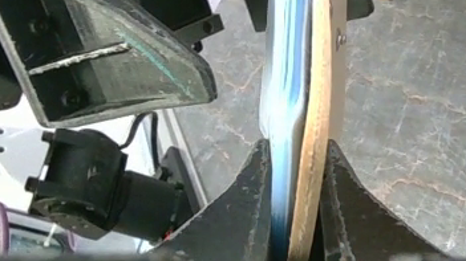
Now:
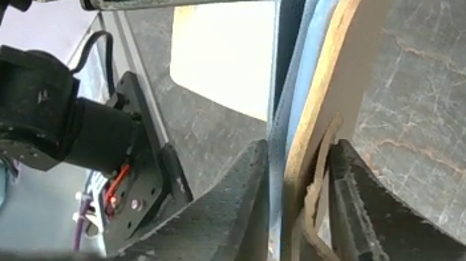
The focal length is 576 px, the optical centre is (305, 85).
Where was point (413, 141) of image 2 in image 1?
[421, 177]
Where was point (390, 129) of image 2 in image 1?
[401, 169]
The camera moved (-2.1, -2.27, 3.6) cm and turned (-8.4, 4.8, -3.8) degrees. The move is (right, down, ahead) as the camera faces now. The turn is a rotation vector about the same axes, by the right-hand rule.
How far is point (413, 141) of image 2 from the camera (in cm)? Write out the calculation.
In image 1: (421, 177)
Lens distortion: small
Corrected for the turn = (421, 177) rotated by (8.4, -4.8, 3.8) degrees = (367, 97)
Disparity in x = 367 − 413 = -46 px
Pixels from centre = 367 − 305 = 62 px
Depth = (focal length × move right − pixels from centre × move ahead) / disparity = (576 × (-2.1) − 62 × 3.6) / (-46) = (-1209.6 − 223.2) / (-46) = -1432.8 / (-46) = 31.1 cm
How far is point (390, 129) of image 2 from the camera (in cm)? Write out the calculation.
In image 1: (401, 169)
Lens distortion: small
Corrected for the turn = (401, 169) rotated by (8.4, -4.8, 3.8) degrees = (348, 88)
Disparity in x = 348 − 390 = -42 px
Pixels from centre = 348 − 305 = 43 px
Depth = (focal length × move right − pixels from centre × move ahead) / disparity = (576 × (-2.1) − 43 × 3.6) / (-42) = (-1209.6 − 154.8) / (-42) = -1364.4 / (-42) = 32.5 cm
